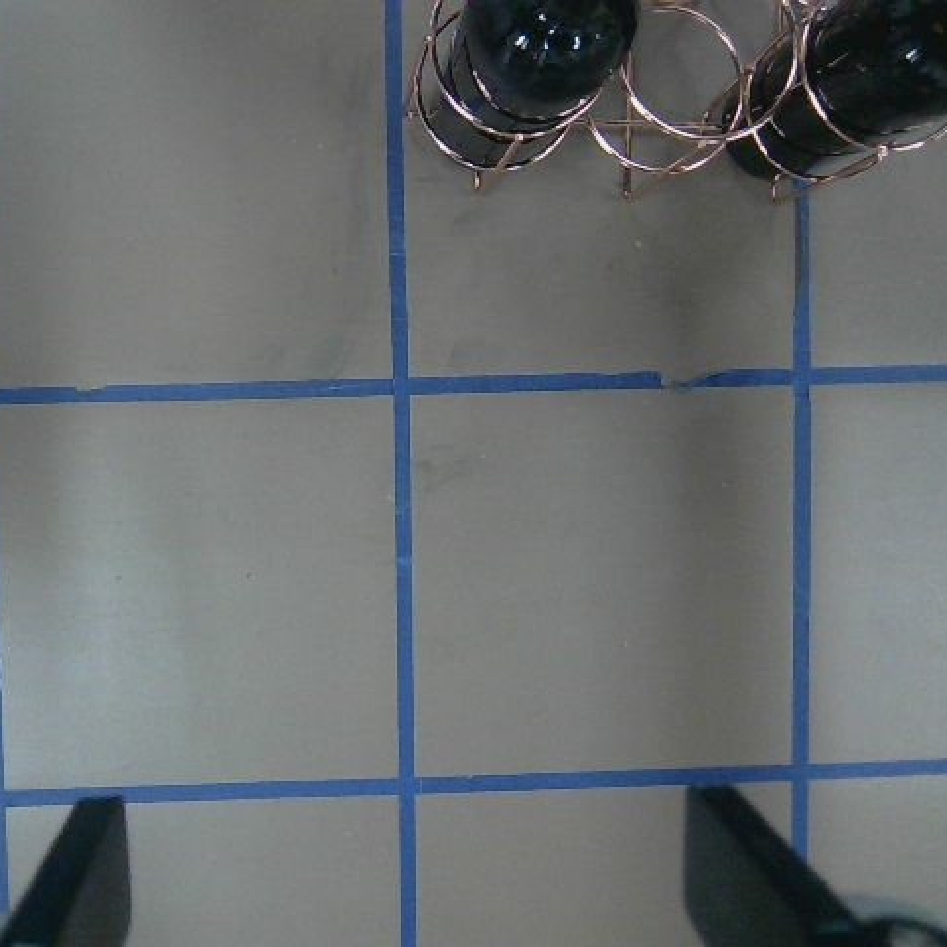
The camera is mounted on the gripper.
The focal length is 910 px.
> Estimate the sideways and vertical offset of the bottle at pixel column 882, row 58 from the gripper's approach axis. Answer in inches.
You'd move 8.5 in right and 8.3 in up.
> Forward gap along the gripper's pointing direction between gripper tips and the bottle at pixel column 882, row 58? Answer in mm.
Approx. 236 mm.
